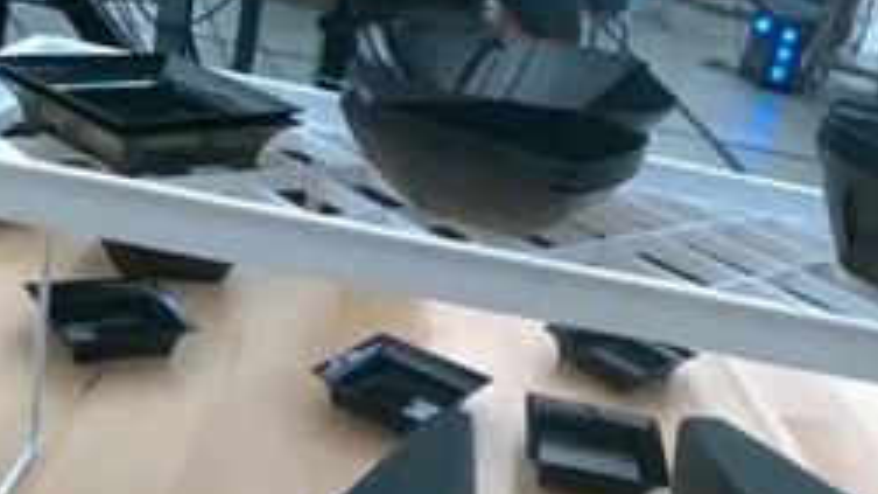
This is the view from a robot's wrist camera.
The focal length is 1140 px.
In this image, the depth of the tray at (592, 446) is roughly 49.7 cm.
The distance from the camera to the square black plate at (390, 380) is 51.5 cm.
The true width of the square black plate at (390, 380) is 5.8 cm.
